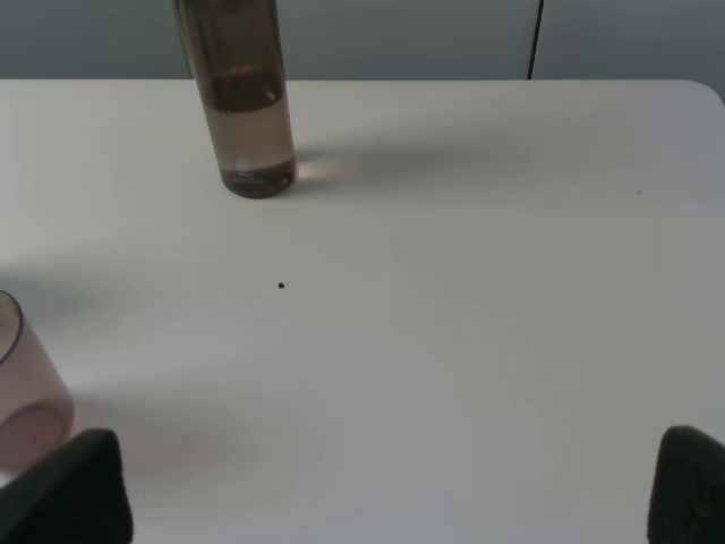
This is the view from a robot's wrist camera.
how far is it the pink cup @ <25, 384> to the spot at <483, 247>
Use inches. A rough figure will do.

It's about 11 in.

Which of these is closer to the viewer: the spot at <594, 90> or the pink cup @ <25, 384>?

The pink cup @ <25, 384>, I think.

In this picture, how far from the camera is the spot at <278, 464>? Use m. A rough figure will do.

0.34 m or so.

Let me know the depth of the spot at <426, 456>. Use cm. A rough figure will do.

Looks like 34 cm.

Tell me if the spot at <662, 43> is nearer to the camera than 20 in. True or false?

false

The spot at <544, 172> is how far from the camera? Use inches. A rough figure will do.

About 20 in from the camera.

